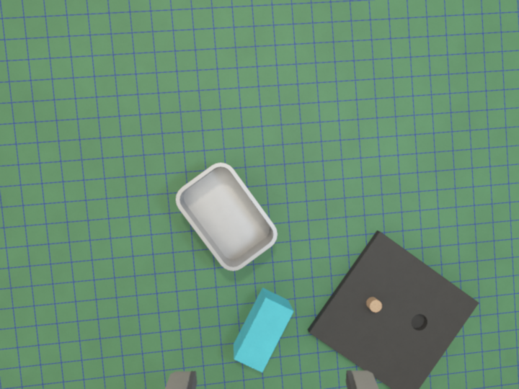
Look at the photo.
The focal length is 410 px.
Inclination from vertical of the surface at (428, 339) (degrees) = 90 degrees
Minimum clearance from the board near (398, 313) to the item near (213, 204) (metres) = 0.089 m
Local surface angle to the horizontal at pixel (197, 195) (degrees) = 0 degrees
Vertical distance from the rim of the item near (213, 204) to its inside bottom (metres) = 0.037 m
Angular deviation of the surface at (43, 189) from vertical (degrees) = 90 degrees
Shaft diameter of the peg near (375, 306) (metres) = 0.012 m
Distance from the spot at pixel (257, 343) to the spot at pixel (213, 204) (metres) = 0.141 m
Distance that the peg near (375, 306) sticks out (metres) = 0.011 m
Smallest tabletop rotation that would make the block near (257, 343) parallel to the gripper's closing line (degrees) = 62 degrees
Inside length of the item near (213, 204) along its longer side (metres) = 0.086 m
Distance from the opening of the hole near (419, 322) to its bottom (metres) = 0.008 m
